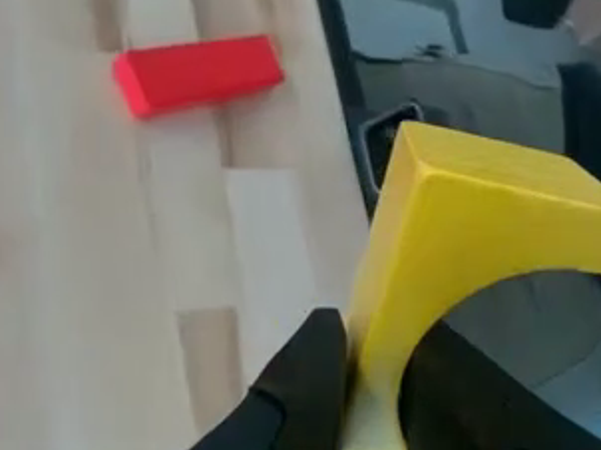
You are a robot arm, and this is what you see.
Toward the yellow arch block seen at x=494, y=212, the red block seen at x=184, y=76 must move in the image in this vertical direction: down.
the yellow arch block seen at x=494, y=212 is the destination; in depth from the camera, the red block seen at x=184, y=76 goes closer
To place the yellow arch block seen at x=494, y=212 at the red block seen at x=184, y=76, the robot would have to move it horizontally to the left in the image.
